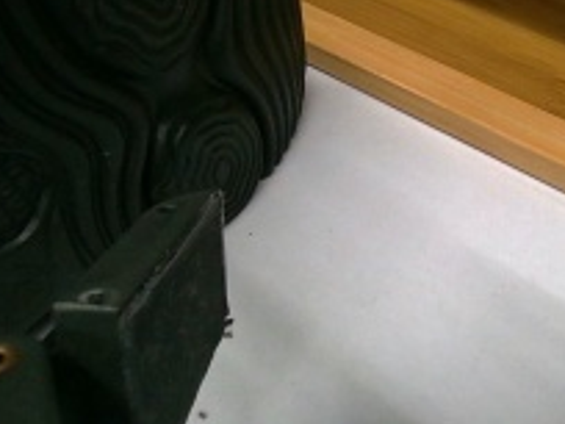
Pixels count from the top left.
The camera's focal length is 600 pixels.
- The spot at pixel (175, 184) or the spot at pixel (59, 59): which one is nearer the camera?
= spot at pixel (59, 59)
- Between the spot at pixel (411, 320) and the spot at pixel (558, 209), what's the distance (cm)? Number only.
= 5.8
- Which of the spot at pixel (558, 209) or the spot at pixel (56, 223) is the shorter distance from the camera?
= spot at pixel (56, 223)
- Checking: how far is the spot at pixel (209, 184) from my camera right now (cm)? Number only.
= 15.3
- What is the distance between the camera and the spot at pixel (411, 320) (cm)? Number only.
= 14.7
